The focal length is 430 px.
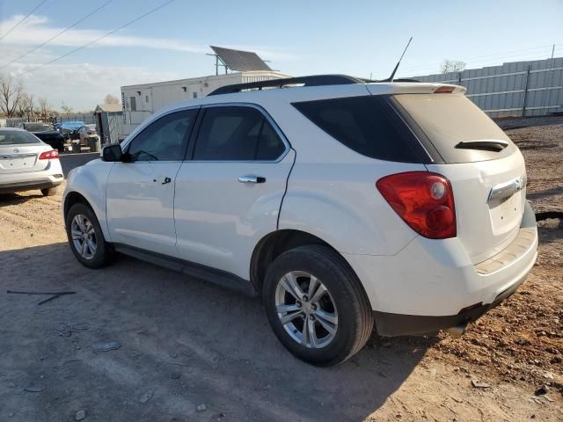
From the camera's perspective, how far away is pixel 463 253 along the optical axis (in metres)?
2.38

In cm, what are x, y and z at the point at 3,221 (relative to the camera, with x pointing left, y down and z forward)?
(475, 19, 739)

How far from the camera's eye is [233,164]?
10.8 ft

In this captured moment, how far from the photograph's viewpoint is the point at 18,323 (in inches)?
145

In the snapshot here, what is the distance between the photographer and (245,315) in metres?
3.77

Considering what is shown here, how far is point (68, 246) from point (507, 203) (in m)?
5.39

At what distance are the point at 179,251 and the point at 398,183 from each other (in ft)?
7.02

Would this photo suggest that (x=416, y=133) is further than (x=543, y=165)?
No

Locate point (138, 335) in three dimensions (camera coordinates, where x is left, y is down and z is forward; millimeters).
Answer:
(1137, 990, 3449)

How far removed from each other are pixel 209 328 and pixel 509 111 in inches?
864

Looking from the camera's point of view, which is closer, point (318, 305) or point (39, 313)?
point (318, 305)

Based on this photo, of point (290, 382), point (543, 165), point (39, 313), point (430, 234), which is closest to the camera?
point (430, 234)

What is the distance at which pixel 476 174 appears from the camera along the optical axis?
2.49 metres

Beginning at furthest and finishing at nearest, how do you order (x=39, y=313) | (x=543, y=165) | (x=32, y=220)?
(x=543, y=165)
(x=32, y=220)
(x=39, y=313)

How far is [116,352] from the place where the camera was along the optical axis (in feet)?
10.5

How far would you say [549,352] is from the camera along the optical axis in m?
2.96

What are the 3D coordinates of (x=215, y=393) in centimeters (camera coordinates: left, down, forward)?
(41, 114, 271)

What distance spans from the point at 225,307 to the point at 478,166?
2.45 metres

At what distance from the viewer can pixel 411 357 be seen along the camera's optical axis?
3045mm

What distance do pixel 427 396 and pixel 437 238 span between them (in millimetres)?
1012

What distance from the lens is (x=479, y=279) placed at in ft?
7.91

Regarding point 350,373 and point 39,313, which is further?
point 39,313

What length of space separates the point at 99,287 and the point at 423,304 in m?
3.33
